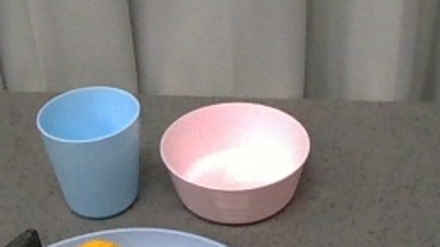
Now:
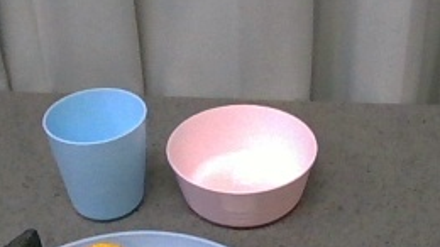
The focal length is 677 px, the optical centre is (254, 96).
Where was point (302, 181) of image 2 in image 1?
[294, 178]
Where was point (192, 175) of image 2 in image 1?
[185, 172]
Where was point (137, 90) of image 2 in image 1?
[131, 89]
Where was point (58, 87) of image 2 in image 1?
[52, 86]
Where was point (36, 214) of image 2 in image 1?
[30, 212]
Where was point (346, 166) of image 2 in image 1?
[339, 163]
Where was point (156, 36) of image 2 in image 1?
[150, 35]
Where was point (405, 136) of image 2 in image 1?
[398, 133]
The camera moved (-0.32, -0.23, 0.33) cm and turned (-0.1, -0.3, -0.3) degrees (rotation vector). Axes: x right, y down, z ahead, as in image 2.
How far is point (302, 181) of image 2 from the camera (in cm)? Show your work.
In image 1: (294, 178)
Lens distortion: small
Corrected for the turn = (294, 178) rotated by (0.1, 0.3, 0.3) degrees = (297, 177)
Shift in x = 297 − 302 = -5 px, too small to triangulate
Depth ≈ 51.5 cm
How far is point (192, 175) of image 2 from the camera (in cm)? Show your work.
In image 1: (185, 172)
Lens distortion: small
Corrected for the turn = (185, 172) rotated by (0.1, 0.3, 0.3) degrees = (188, 170)
Shift in y = 170 − 175 = -5 px, too small to triangulate
Depth ≈ 56.3 cm
